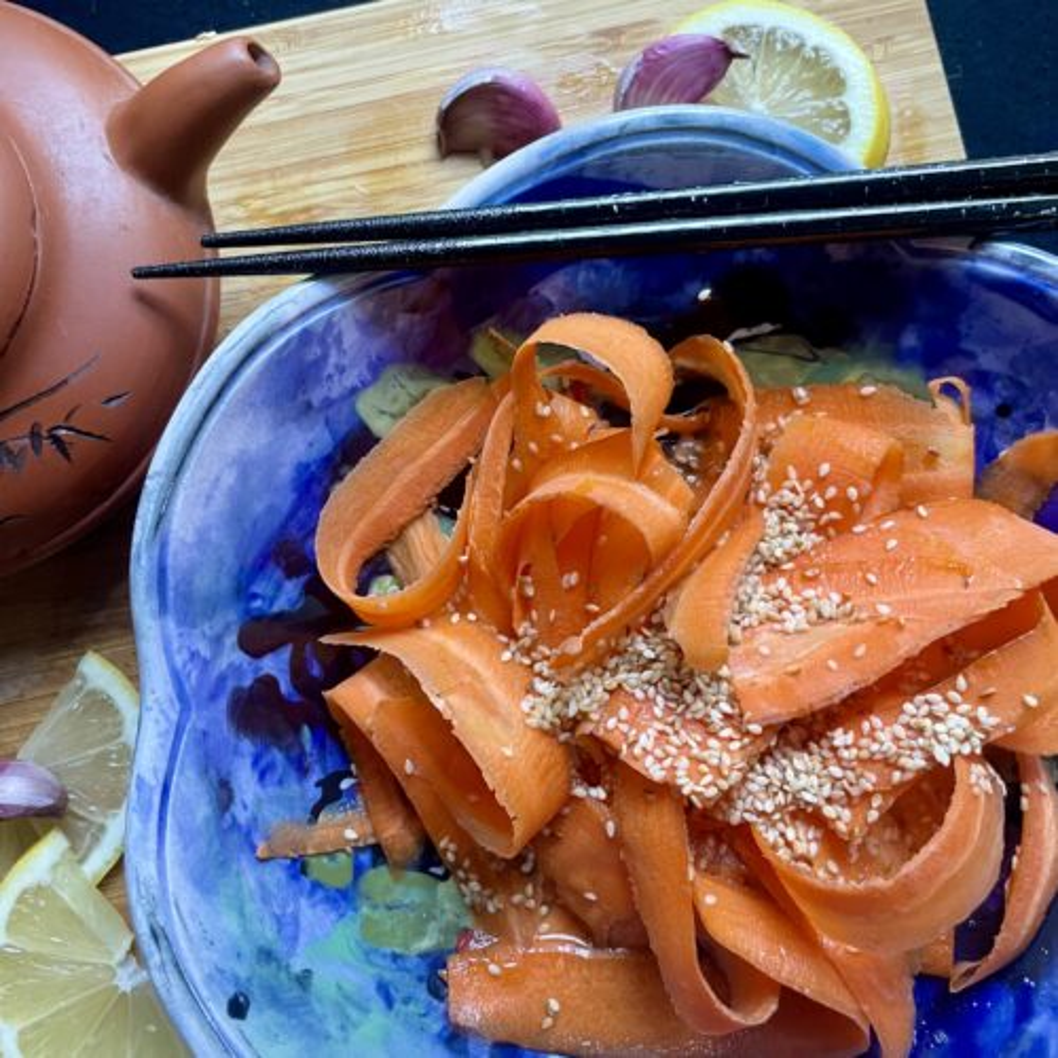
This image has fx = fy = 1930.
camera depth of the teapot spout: 39.2 cm
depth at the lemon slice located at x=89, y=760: 45.2 cm
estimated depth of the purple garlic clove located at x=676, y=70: 44.2 cm
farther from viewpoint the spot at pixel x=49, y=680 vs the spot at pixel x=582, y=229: the spot at pixel x=49, y=680
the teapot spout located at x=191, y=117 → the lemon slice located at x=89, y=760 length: 15.4 cm
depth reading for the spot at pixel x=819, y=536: 40.6 cm
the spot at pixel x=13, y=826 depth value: 45.6 cm
